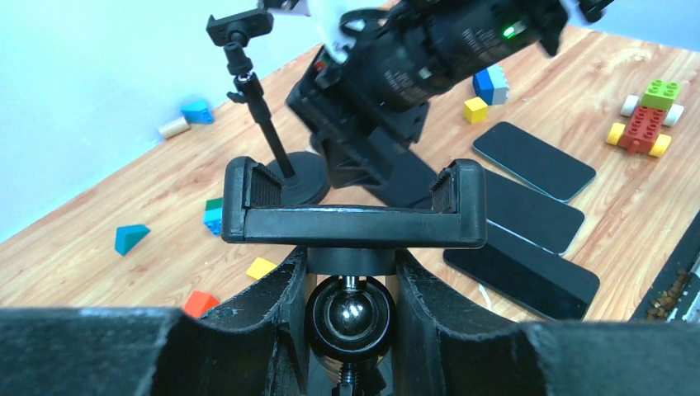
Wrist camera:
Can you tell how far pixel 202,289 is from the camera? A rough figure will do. About 44 cm
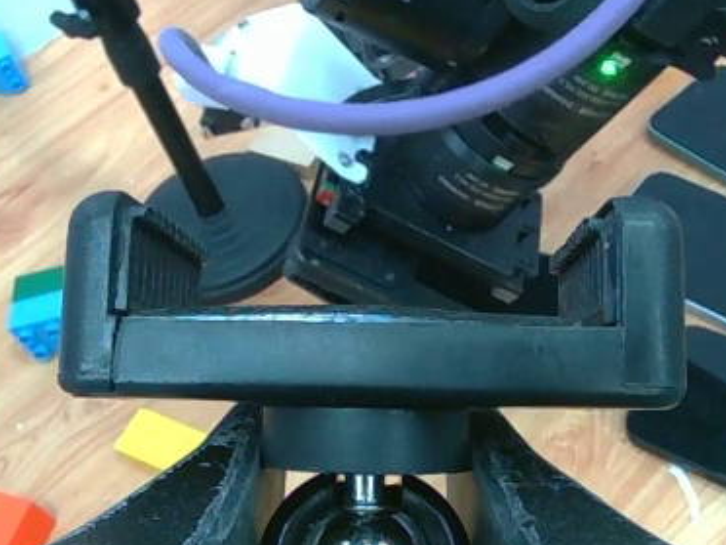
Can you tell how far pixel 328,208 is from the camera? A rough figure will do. About 33 cm
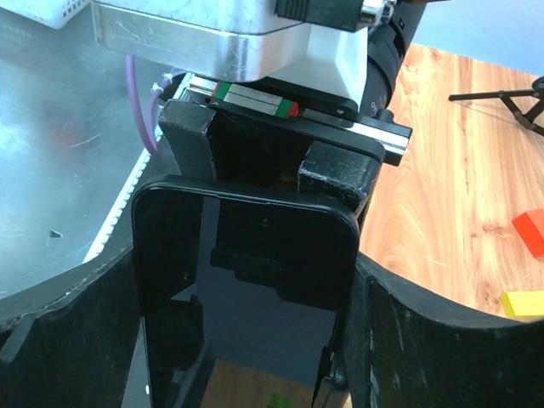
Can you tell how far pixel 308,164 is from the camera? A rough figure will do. About 11 cm
